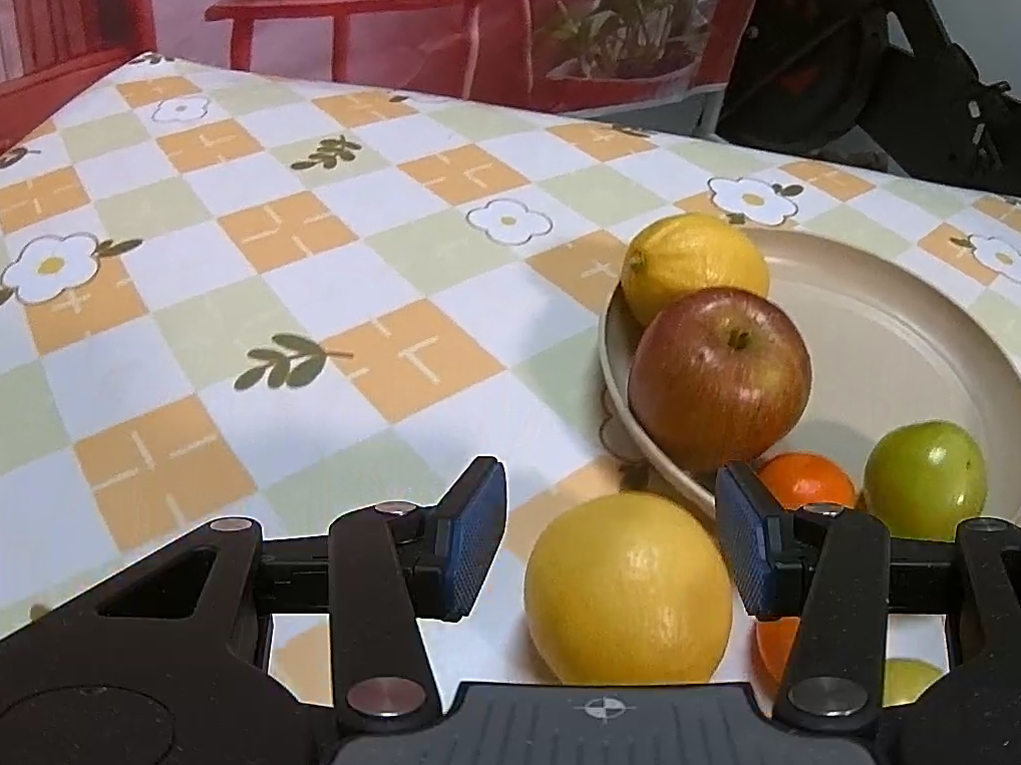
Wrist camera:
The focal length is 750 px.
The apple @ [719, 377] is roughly 6.4 centimeters across.
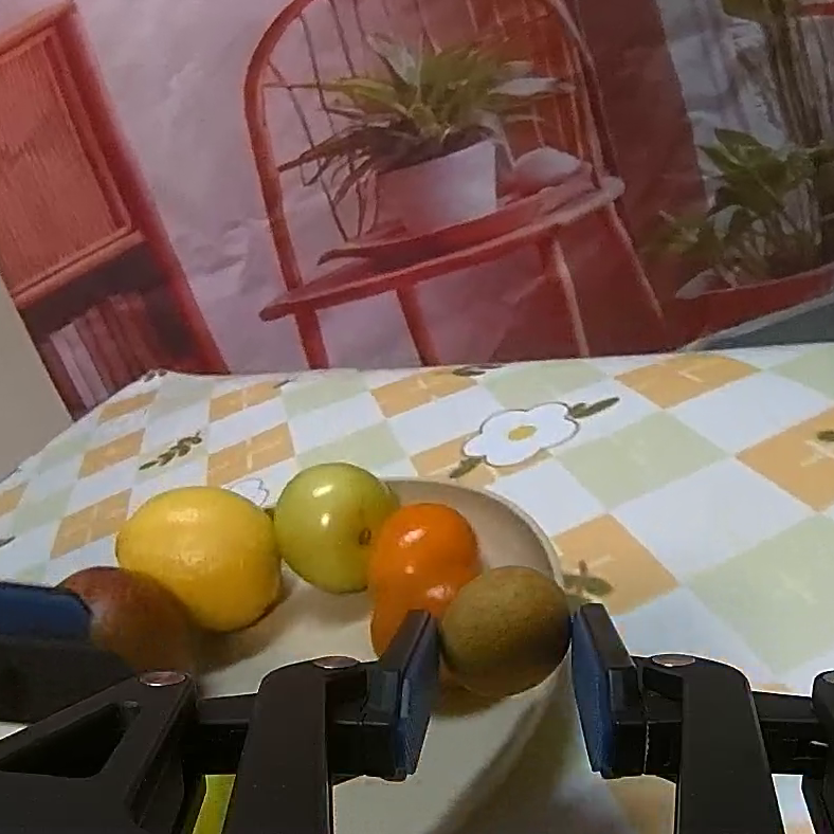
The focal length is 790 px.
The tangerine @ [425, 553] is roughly 3.6 centimeters across.
